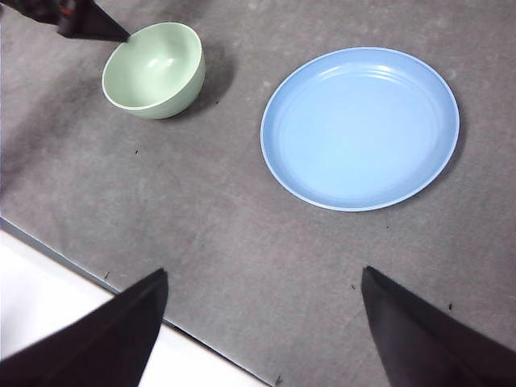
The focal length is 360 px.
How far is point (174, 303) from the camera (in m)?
0.38
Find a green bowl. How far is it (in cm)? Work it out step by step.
Pixel: (153, 76)
Edges: (102, 82), (204, 62)
Span in pixels = √((204 - 102)² + (82 - 62)²) = 104 px
Actual span ≈ 13.4 cm
Distance = focal length × actual span / span in pixels = 360 × 13.4 / 104 = 46.4 cm
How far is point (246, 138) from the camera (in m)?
0.44
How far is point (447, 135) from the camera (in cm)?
35.9
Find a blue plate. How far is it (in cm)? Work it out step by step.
Pixel: (360, 124)
Edges: (261, 129), (458, 129)
Span in pixels = 458 - 261 = 197 px
Actual span ≈ 19.8 cm
Distance = focal length × actual span / span in pixels = 360 × 19.8 / 197 = 36.2 cm
